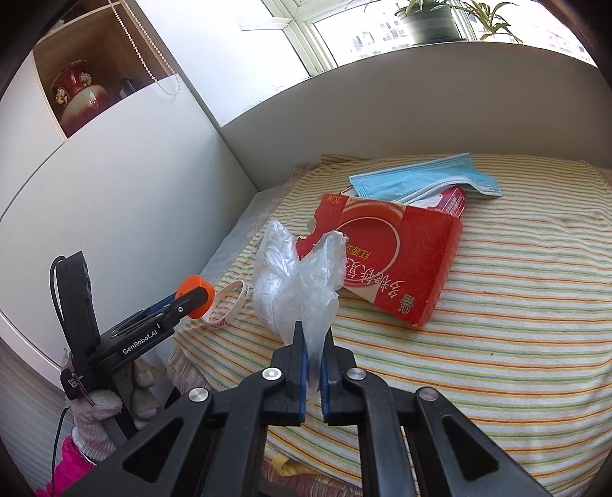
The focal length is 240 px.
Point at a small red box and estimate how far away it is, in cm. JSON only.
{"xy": [400, 249], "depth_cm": 14.7}
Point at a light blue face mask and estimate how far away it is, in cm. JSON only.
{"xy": [404, 183], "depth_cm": 21.2}
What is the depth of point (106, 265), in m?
0.307
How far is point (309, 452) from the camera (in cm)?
11.6
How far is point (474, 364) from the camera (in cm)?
10.8
